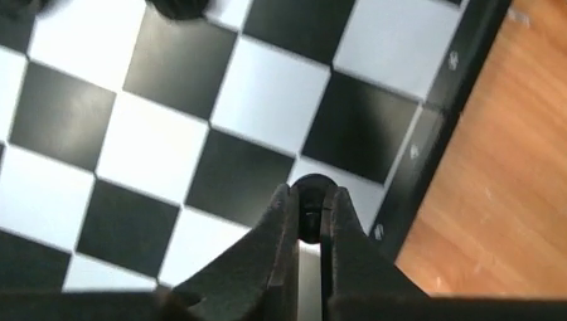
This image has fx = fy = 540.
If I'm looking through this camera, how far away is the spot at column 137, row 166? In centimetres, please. I'd say 19.2 centimetres.
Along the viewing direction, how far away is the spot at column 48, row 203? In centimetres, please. I'd estimate 20.0 centimetres.
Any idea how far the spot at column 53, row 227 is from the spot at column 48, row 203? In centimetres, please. Looks like 0.9 centimetres.
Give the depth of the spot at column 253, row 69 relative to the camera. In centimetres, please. Approximately 17.8 centimetres.
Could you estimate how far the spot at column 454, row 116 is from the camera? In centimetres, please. Depth: 17.7 centimetres.
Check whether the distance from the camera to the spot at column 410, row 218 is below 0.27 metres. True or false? true
